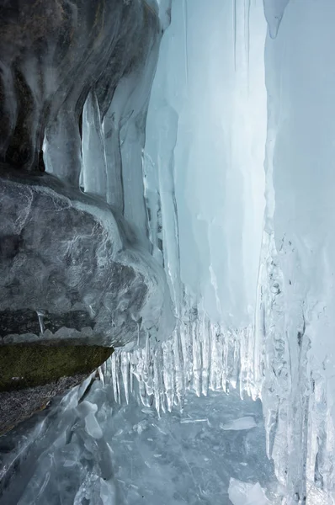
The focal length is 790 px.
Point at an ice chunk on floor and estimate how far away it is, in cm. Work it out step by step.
Pixel: (247, 493)
Endpoints: (228, 488), (269, 502)
Size in pixels = √((269 - 228)² + (502 - 488)²) = 43 px
True size ≈ 27.2 cm
Distance = focal length × true size / size in pixels = 790 × 27.2 / 43 = 499.7 cm
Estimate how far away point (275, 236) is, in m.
4.129
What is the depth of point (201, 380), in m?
5.504
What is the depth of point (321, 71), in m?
3.901
